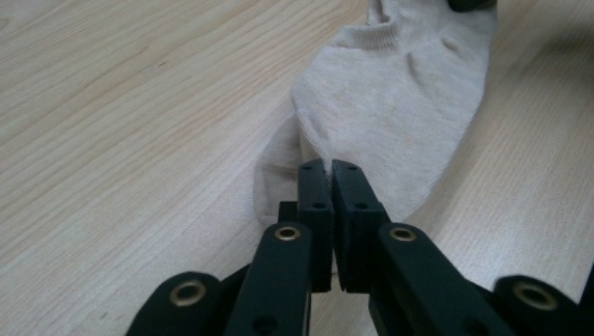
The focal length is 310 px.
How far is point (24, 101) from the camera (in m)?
0.18
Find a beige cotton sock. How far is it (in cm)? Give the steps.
Location: (388, 87)
Edge pixels: (301, 77), (453, 153)
Size in pixels = √((453 - 301)² + (153 - 77)²) = 170 px
Real size ≈ 8.7 cm
Distance from the camera = focal length · real size / size in pixels = 310 · 8.7 / 170 = 15.9 cm
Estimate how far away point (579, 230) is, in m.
0.15
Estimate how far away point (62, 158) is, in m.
0.16
